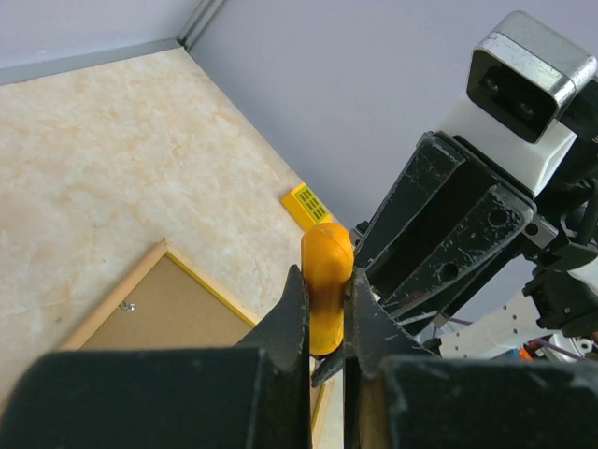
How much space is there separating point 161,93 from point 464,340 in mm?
656

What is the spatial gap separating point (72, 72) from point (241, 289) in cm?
40.5

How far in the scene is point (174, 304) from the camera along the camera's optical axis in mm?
530

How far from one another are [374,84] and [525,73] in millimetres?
697

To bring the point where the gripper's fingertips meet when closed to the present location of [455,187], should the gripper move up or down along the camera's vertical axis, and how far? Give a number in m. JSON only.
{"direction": "up", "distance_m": 0.037}

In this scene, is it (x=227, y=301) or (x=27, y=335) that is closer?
(x=27, y=335)

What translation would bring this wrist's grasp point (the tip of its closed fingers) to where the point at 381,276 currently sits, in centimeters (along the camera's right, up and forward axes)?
(2.8, -0.6, 4.7)

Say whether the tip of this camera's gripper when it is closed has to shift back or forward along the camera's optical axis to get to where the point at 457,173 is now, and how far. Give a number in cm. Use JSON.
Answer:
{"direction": "forward", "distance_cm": 3.8}

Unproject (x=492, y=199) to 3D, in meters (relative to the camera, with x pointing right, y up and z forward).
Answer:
(0.086, 0.011, 0.172)

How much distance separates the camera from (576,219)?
0.269 m

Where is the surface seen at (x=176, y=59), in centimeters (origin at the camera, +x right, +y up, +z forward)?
(-23.9, 32.3, 81.0)

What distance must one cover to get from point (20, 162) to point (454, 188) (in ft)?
1.665

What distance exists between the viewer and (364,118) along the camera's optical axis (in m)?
0.849

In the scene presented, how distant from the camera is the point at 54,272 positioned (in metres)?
0.459

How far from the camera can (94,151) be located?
1.878 ft

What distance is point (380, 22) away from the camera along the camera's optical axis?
74.9 centimetres

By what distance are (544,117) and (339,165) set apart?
2.513 feet

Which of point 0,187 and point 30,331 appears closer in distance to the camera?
point 30,331

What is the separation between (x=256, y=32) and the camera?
0.842m

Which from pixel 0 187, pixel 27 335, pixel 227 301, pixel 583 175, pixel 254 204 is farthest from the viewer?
pixel 254 204

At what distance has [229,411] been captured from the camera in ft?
0.125

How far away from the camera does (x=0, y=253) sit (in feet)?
1.425

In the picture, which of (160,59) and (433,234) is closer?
(433,234)

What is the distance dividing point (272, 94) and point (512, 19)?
2.550ft

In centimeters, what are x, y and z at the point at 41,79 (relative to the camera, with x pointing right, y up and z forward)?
(-34.8, 19.6, 57.3)

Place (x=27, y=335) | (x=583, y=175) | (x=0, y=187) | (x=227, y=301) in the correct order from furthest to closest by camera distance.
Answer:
(x=227, y=301) > (x=0, y=187) > (x=27, y=335) > (x=583, y=175)

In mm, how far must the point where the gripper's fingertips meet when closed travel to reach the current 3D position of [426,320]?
87
